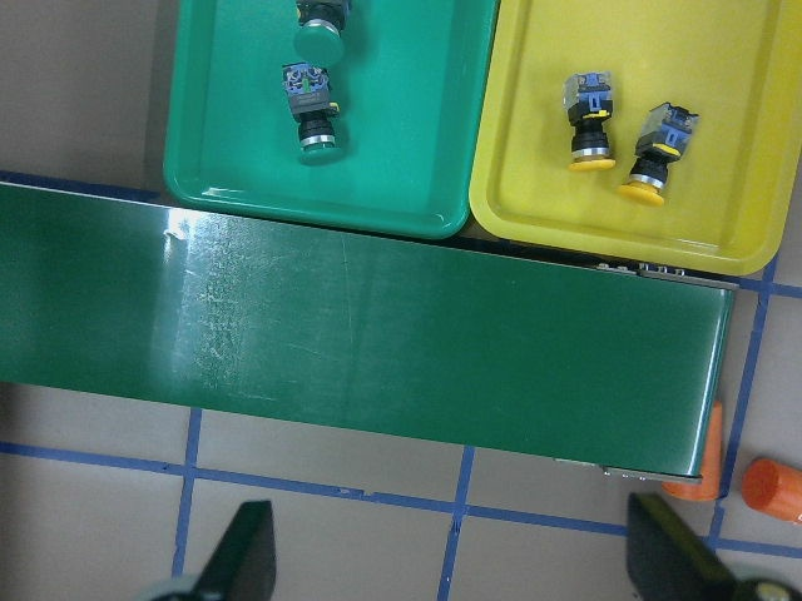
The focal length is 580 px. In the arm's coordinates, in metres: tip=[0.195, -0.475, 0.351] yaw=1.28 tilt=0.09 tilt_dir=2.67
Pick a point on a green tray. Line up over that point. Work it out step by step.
Green tray: pixel (407, 82)
Spot straight below the gripper: (415, 365)
Gap right in the image ≈ 0.000 m
Gap up in the image ≈ 0.236 m
Image right, in the arm's axes = (cos(yaw), sin(yaw)) = (cos(1.28), sin(1.28)) = (0.287, 0.958)
Image up, in the arm's axes = (-sin(yaw), cos(yaw)) = (-0.958, 0.287)
Move = gap right × image right + gap up × image up = 0.000 × (0.287, 0.958) + 0.236 × (-0.958, 0.287) = (-0.226, 0.068) m
Target = tip + move = (0.195, -0.475) + (-0.226, 0.068) = (-0.031, -0.407) m
Length of the move = √((-0.226)² + 0.068²) = 0.236 m
Lined up to begin with (within 0.02 m)? 0.236 ≥ 0.02, so no
